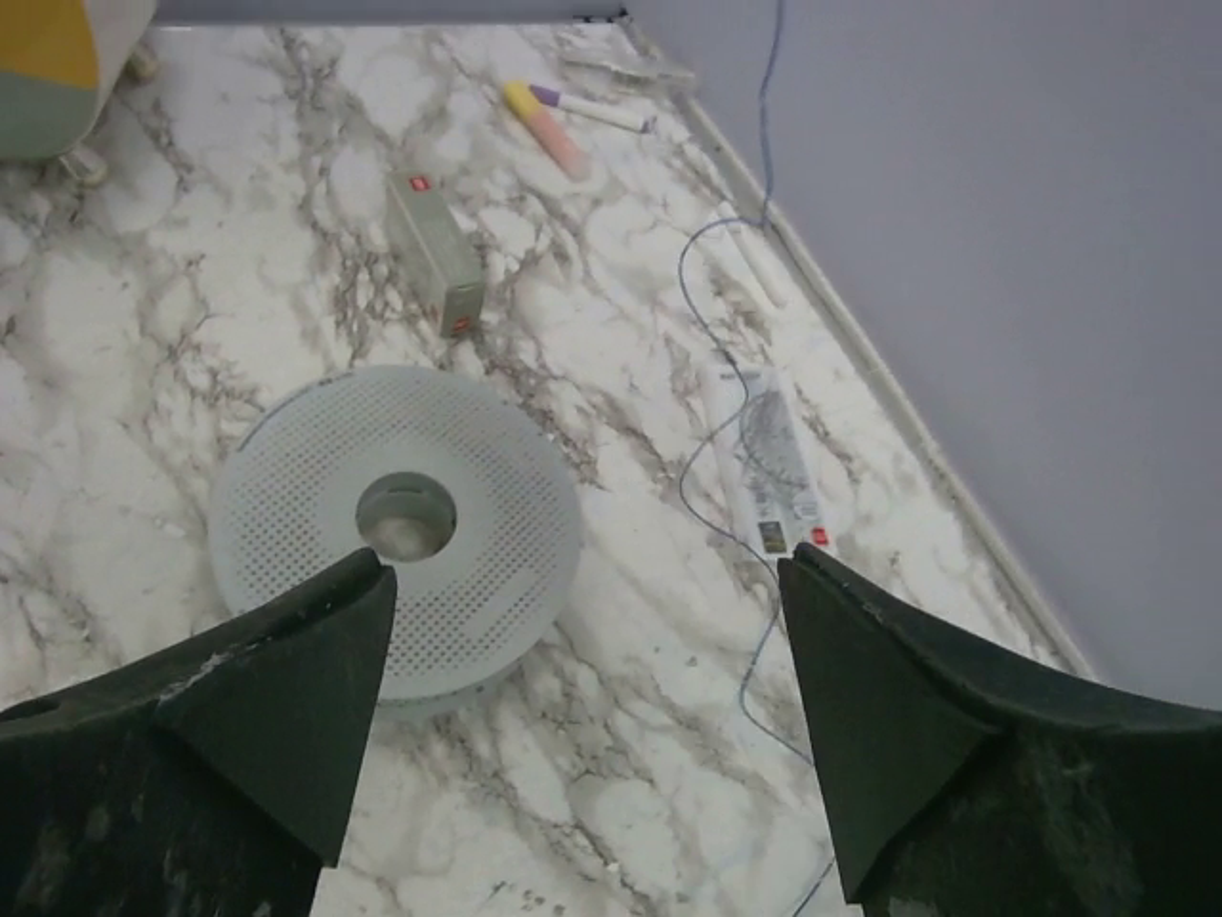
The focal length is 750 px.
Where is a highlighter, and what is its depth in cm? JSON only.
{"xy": [520, 100], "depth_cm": 69.6}
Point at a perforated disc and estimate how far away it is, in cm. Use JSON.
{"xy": [409, 453], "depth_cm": 43.4}
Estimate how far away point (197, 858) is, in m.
0.078
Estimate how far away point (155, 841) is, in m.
0.071
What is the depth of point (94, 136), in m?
0.549
